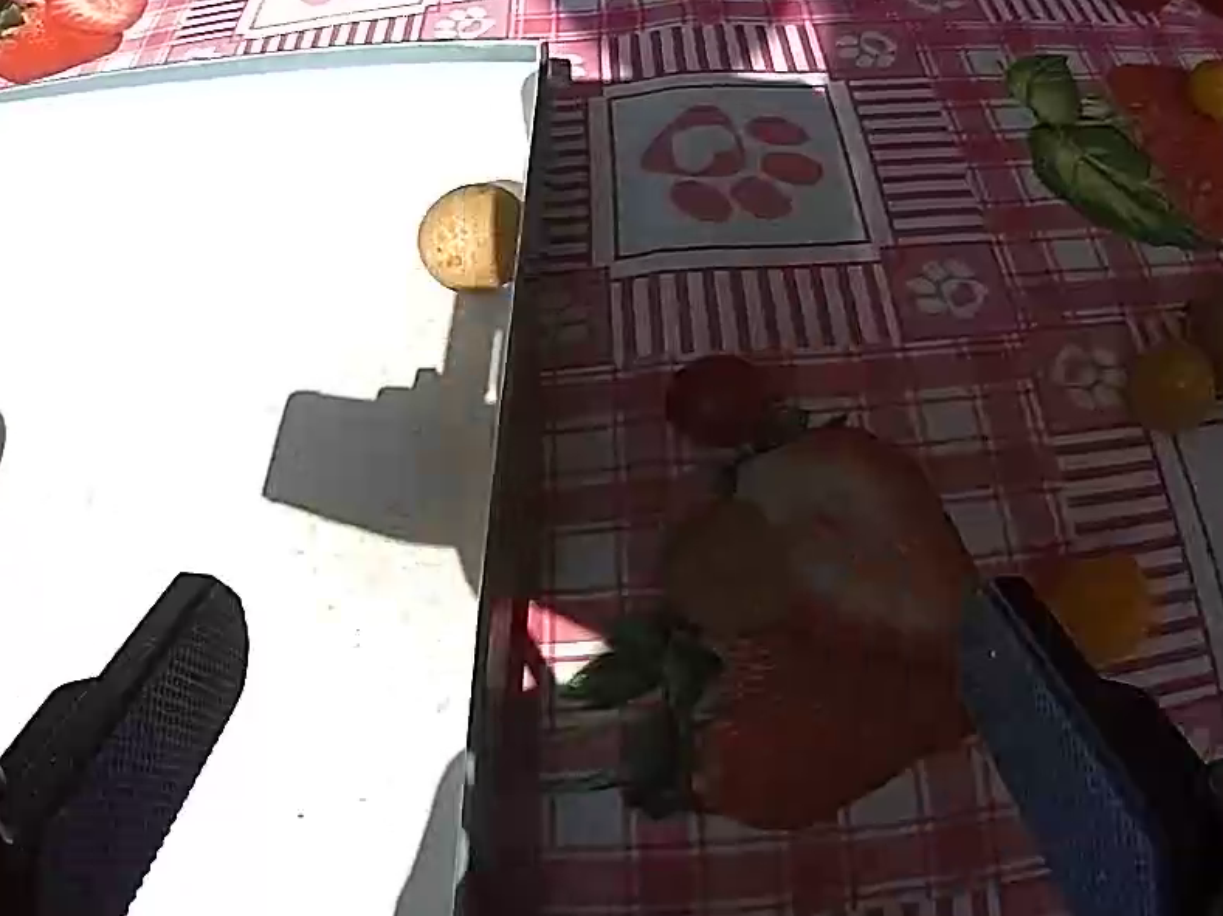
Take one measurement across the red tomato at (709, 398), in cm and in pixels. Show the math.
Physical span ≈ 2.3 cm
Opposite edges: (667, 392), (778, 408)
Span in pixels = √((778 − 667)² + (408 − 392)²) = 112 px
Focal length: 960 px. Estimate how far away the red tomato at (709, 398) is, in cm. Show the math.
Distance = focal length × physical span ÷ span in pixels = 960 × 2.3 ÷ 112 = 19.7 cm
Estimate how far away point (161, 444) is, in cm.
20.7
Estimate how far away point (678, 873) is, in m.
0.15
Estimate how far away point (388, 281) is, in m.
0.23
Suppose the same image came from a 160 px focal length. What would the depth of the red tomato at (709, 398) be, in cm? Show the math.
Distance = focal length × physical span ÷ span in pixels = 160 × 2.3 ÷ 112 = 3.3 cm
